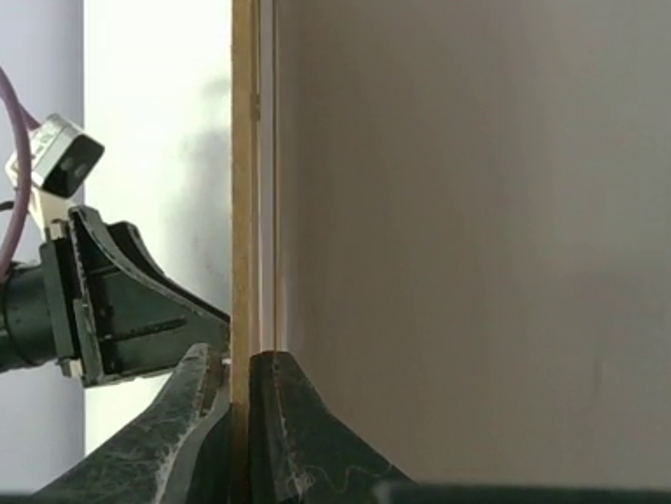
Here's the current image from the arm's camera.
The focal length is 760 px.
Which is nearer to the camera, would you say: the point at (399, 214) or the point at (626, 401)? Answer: The point at (626, 401).
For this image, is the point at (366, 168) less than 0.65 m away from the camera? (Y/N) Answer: Y.
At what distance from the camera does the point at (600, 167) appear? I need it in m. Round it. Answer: Around 0.26 m.
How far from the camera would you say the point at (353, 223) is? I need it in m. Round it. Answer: Around 0.37 m.
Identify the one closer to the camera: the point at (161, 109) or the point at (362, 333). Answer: The point at (362, 333).
